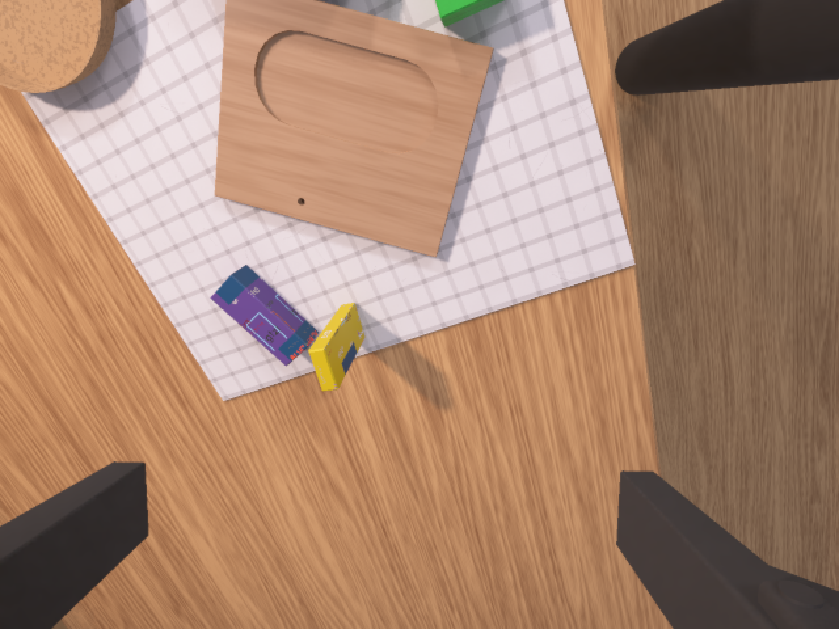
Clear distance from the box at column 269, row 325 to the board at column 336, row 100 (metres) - 0.04 meters
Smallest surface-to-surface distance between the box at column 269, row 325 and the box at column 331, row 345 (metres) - 0.02 meters
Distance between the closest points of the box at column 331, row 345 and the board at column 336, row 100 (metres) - 0.05 meters
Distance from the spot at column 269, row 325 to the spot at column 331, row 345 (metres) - 0.07 meters
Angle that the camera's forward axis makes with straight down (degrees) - 25°
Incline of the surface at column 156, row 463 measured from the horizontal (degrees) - 0°
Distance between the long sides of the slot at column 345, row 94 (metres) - 0.05 meters
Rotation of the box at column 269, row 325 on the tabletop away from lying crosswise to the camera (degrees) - 46°
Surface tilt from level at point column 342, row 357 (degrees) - 90°
